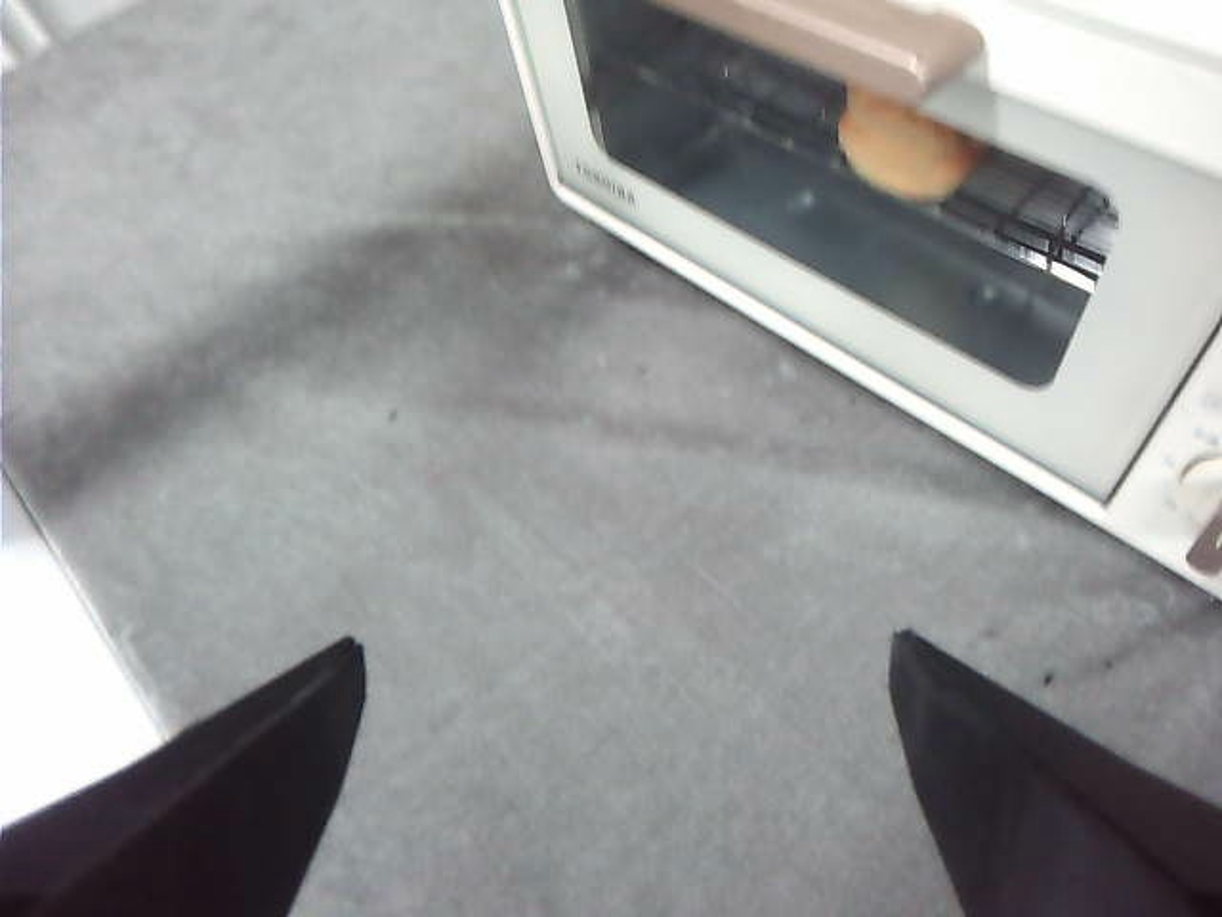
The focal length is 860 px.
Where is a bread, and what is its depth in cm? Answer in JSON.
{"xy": [913, 157], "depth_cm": 29.2}
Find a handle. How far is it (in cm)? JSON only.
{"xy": [892, 48], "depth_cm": 21.4}
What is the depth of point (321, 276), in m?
0.479
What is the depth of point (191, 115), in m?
0.582
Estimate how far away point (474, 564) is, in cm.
37.0
